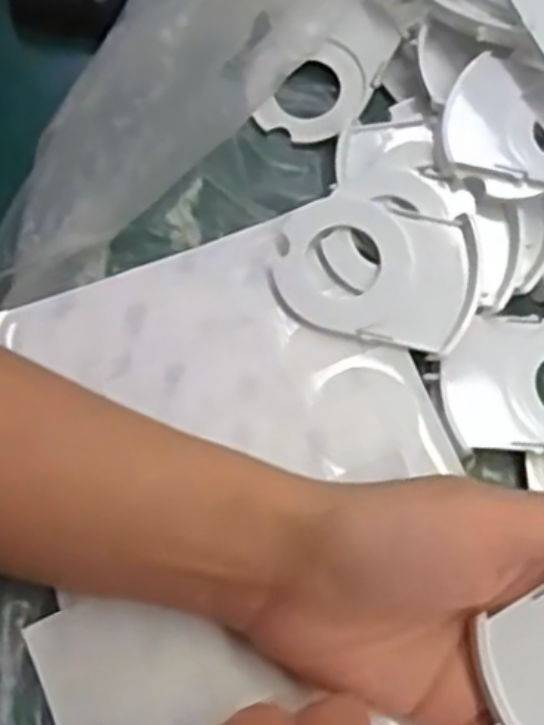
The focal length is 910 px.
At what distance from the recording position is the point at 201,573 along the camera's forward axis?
284 millimetres

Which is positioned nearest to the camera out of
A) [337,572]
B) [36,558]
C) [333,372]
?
[337,572]

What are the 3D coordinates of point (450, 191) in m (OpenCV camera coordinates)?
(0.074, -0.071, 0.366)

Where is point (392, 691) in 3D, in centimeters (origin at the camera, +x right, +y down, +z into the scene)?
(3.8, 10.0, 28.8)

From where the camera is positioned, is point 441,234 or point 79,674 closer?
point 79,674

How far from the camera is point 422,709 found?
28.9 centimetres

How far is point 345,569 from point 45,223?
0.17m

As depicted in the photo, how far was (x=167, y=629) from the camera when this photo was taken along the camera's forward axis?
0.31 m

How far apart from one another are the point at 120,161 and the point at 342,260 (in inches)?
3.63

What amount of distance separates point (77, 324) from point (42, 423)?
0.231ft

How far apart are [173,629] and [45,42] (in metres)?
0.25

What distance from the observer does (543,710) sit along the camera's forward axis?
0.27 m

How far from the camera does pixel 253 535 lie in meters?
0.27

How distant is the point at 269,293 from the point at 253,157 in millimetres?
73

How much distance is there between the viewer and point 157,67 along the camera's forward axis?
0.33 meters

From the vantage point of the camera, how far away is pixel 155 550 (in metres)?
0.28

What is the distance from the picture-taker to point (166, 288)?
0.35m

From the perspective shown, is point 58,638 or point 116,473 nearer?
point 116,473

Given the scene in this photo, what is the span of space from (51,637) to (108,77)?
191 millimetres

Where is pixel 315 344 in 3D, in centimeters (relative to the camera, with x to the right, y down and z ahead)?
(1.7, -0.7, 34.7)

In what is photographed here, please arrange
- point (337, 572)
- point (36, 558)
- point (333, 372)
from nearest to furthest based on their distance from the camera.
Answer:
point (337, 572) → point (36, 558) → point (333, 372)

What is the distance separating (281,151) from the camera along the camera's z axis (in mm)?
389

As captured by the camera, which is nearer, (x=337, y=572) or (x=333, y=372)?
(x=337, y=572)
